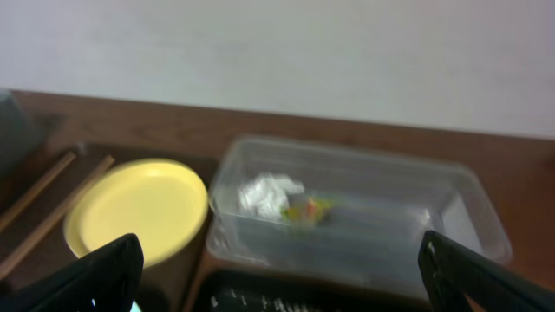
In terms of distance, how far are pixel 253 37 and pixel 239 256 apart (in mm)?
380

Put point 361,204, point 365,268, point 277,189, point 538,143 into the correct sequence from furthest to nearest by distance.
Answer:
point 538,143 > point 361,204 > point 277,189 > point 365,268

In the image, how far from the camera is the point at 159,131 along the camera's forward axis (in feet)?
1.837

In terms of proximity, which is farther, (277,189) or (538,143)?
(538,143)

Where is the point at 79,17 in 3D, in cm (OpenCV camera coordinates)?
(-36.9, -25.9, 52.5)

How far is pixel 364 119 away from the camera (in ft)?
1.982

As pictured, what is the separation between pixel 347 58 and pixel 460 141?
0.296 metres

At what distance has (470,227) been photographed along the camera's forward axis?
12.87 inches

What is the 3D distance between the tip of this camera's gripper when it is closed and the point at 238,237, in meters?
0.267

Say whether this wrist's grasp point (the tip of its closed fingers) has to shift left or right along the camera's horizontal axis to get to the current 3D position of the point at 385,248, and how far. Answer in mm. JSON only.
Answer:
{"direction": "right", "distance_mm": 122}

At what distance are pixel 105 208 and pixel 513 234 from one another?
60.1 cm

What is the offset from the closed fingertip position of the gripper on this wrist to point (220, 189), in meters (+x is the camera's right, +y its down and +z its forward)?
(-0.062, 0.005, 0.228)

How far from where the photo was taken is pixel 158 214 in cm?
40.8

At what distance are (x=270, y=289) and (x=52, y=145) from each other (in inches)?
19.08

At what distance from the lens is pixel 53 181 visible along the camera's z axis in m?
0.447

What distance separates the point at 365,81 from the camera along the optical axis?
0.549 meters

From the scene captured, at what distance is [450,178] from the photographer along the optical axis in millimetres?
365

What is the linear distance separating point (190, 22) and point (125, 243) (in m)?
0.512

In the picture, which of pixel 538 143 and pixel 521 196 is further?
pixel 538 143

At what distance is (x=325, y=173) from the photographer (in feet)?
1.341

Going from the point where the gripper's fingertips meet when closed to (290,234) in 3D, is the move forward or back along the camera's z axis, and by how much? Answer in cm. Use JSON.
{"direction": "forward", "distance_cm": 22.5}

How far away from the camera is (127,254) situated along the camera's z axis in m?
0.089

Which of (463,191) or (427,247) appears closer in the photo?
(427,247)

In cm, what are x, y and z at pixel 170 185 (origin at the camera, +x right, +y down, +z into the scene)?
(-16.8, 5.0, 45.0)

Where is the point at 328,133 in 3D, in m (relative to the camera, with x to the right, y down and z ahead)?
(0.109, -0.043, 0.575)

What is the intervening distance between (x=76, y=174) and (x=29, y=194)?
0.216ft

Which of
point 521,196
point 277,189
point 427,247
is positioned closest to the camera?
point 427,247
